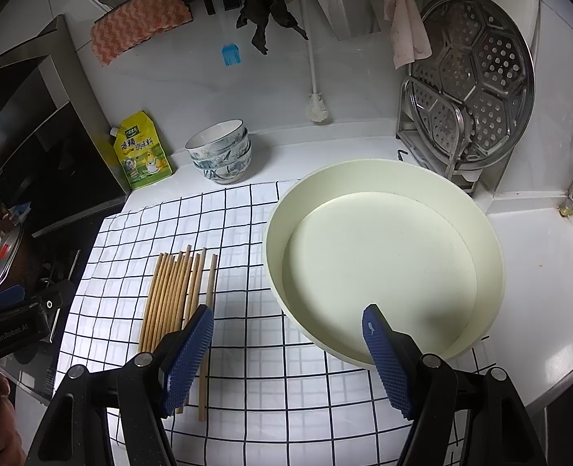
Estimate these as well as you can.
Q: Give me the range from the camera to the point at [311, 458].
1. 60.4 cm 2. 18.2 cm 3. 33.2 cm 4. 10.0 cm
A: 2.
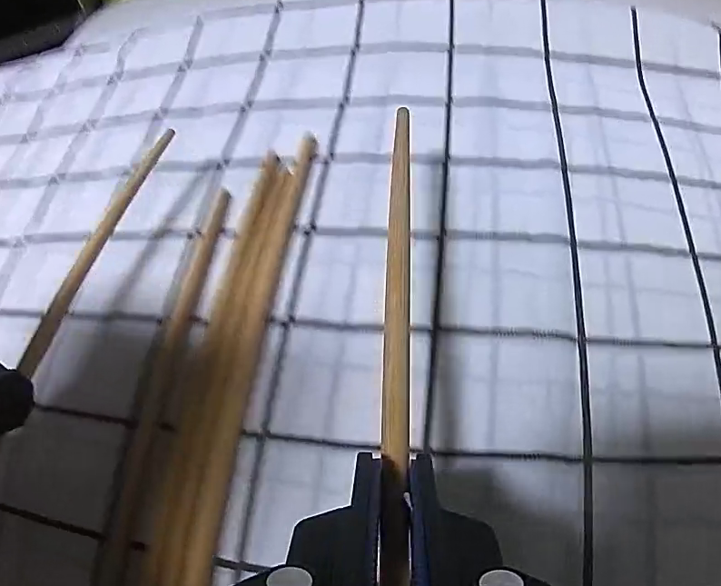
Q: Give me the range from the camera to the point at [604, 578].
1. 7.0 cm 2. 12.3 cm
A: 2.
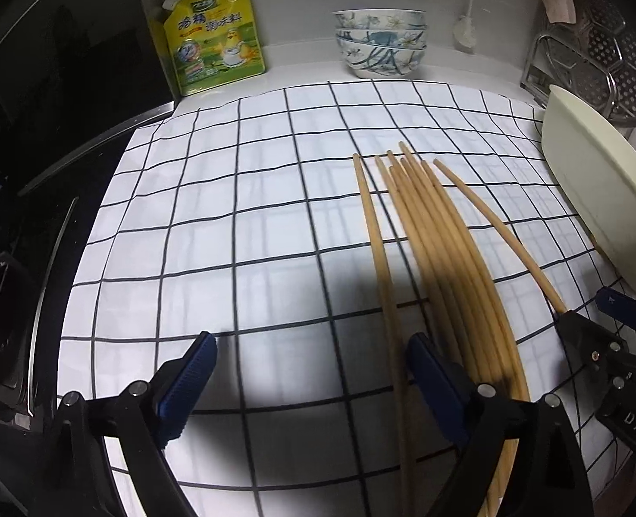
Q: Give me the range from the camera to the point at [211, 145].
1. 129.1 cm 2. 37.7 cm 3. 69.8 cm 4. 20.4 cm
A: 4.
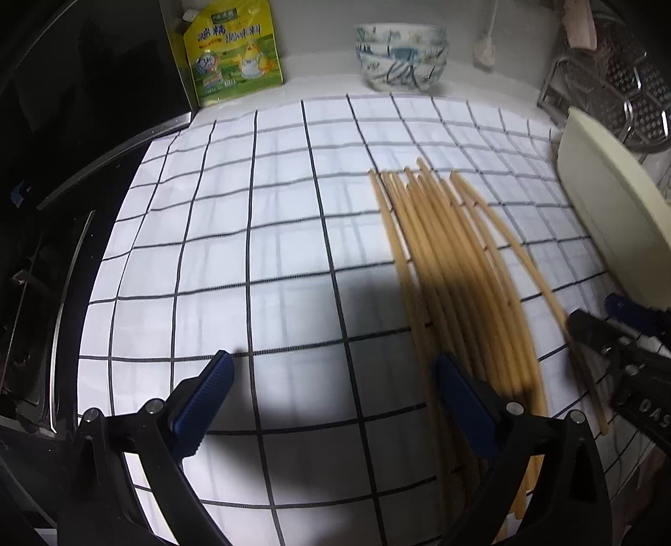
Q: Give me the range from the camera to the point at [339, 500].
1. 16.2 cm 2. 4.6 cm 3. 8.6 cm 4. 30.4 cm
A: 3.
